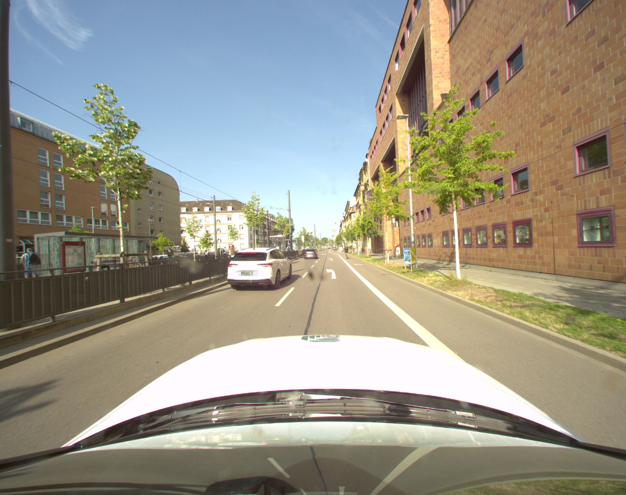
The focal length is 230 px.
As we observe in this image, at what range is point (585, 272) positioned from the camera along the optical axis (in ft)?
21.9

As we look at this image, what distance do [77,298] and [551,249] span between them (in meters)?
12.9

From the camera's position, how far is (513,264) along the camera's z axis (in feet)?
30.6

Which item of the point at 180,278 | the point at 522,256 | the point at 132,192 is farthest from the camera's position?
the point at 522,256

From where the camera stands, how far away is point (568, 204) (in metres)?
7.07

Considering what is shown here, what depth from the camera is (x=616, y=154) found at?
229 inches

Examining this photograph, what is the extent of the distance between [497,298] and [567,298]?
1313 mm

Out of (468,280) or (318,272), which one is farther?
(318,272)

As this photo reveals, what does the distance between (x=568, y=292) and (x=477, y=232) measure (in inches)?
240

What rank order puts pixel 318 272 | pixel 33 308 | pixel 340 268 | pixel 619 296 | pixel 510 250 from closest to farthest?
pixel 33 308 < pixel 619 296 < pixel 510 250 < pixel 318 272 < pixel 340 268

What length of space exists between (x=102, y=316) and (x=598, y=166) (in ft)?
41.9

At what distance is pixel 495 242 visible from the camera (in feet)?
34.0

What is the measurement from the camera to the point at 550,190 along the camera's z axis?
300 inches

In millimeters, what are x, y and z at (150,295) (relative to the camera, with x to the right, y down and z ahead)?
(-4720, 1378, 6608)

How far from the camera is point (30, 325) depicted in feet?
13.6

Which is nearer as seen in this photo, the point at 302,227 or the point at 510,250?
the point at 510,250

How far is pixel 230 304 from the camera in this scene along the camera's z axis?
6697 mm

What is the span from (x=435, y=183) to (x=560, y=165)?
11.3 feet

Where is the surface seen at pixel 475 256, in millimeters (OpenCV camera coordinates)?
(7984, 534, 11849)

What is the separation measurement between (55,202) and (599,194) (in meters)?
50.4

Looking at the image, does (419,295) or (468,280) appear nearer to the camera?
(419,295)

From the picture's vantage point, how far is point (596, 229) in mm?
6706

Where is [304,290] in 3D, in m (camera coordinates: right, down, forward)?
(-0.48, 1.61, 8.61)
